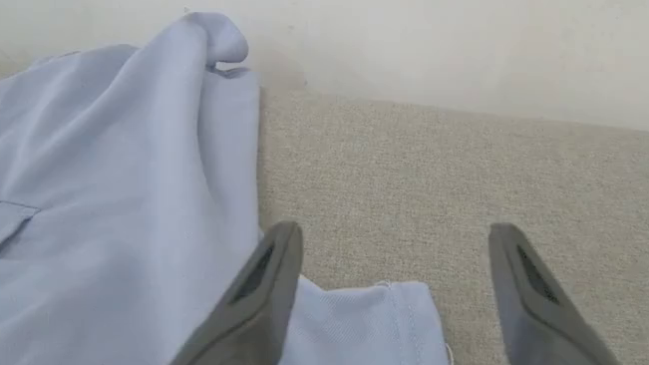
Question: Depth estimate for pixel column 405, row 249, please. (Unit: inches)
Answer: 10.2 in

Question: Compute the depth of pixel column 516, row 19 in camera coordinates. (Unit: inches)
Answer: 18.2 in

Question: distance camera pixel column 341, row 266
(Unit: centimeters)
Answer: 25.0 cm

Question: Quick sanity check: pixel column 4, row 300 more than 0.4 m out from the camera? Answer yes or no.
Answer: no

